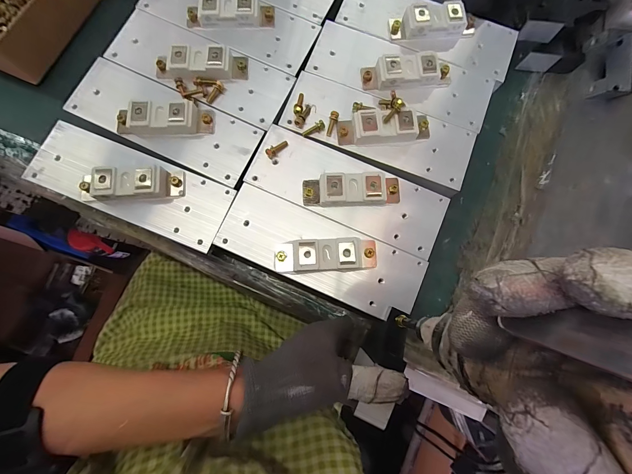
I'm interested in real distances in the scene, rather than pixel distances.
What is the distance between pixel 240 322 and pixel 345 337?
197mm

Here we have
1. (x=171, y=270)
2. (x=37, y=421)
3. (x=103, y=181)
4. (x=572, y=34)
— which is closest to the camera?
(x=37, y=421)

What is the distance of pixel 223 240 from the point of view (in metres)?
0.266

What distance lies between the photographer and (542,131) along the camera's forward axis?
13.50 inches

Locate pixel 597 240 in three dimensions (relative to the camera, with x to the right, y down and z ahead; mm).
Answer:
(306, 4, 317)

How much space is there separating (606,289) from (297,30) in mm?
340

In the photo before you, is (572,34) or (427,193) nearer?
(427,193)

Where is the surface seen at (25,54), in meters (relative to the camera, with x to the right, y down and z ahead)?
(-0.309, -0.195, 0.311)

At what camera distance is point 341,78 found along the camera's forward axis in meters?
0.300

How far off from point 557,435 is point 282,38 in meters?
0.360

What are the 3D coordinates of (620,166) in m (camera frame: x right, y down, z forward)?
(0.352, -0.082, 0.338)

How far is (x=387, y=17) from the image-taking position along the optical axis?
31.1cm

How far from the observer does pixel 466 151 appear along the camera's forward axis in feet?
0.946

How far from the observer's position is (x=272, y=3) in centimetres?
30.8

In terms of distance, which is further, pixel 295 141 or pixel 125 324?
pixel 125 324

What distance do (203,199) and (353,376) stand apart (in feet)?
0.648

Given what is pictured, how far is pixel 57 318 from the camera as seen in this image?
633 millimetres

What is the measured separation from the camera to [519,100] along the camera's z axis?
0.349 meters

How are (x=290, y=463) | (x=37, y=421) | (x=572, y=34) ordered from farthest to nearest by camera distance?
(x=572, y=34) > (x=290, y=463) > (x=37, y=421)

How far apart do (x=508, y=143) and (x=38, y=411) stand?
475 mm

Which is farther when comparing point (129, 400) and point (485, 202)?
point (485, 202)

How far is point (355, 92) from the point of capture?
0.297 metres

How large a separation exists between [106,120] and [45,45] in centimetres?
14.6
